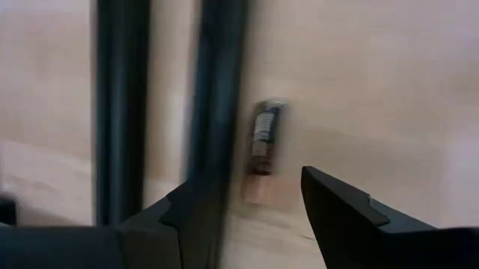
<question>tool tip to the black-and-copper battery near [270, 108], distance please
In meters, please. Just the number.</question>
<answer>0.034</answer>
